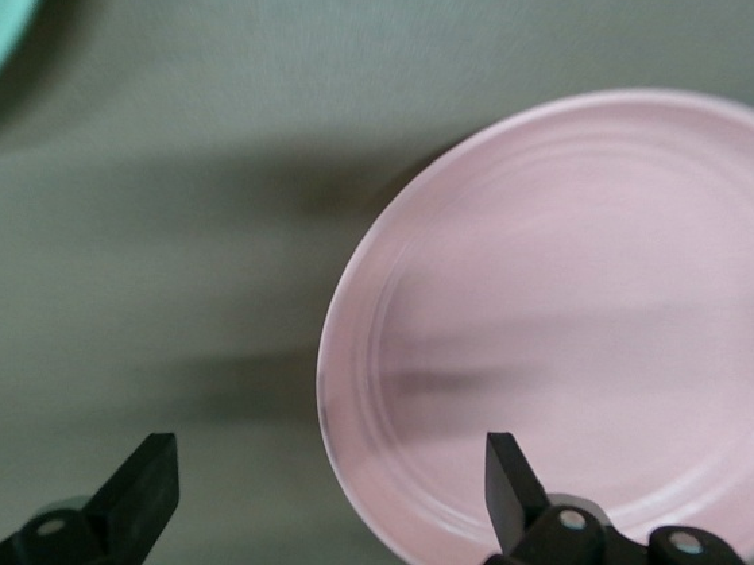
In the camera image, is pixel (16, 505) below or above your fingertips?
below
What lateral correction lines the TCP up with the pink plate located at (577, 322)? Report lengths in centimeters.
right 8.9 cm
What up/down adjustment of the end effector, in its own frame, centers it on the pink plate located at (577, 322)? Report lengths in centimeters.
up 3.1 cm
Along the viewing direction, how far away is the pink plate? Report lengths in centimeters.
19.3 cm
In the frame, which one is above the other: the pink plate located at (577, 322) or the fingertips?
the pink plate located at (577, 322)
